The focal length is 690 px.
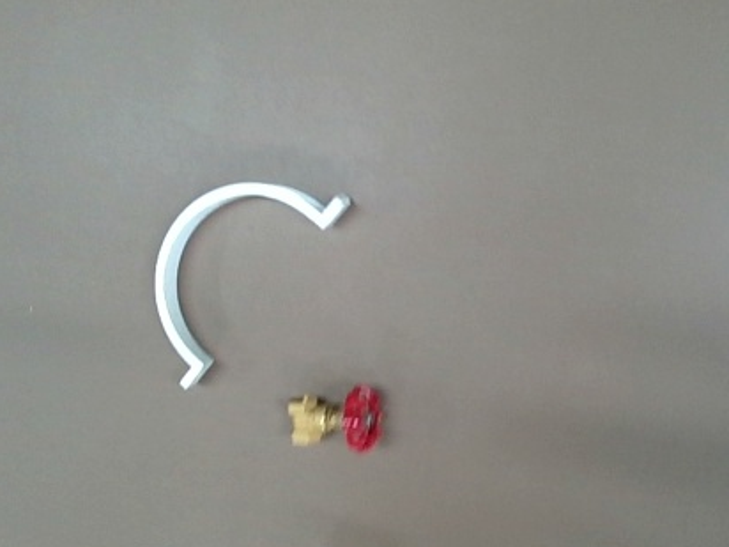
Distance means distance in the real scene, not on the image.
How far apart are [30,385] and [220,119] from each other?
28.4 centimetres

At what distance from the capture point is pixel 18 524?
623mm

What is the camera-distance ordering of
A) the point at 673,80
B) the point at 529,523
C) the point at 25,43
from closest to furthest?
the point at 673,80, the point at 529,523, the point at 25,43

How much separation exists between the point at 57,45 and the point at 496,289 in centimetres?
40.2

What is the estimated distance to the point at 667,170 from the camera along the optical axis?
508mm

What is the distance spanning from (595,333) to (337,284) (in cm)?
20.9

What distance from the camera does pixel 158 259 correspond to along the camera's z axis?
1.917ft

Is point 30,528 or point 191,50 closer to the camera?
point 191,50

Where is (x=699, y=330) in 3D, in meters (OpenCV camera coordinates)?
(0.261, 0.043, 0.511)

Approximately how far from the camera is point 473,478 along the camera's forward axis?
21.61 inches

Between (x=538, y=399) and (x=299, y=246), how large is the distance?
22.8 centimetres

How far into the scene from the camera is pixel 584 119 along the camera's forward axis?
0.517 meters

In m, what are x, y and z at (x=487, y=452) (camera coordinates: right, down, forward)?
(0.101, 0.146, 0.546)

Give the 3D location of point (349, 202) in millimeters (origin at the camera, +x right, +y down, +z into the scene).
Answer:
(-11, -55, 551)

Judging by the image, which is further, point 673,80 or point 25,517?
point 25,517

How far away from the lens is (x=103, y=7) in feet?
1.896

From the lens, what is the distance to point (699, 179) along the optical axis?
50.5 cm

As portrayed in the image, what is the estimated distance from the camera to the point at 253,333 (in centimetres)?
57.4

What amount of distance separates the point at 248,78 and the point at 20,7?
0.640 ft

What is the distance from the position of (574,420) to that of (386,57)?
320 millimetres

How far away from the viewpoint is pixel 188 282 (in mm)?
581

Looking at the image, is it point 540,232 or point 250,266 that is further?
point 250,266

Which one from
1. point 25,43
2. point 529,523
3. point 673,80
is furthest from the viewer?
point 25,43
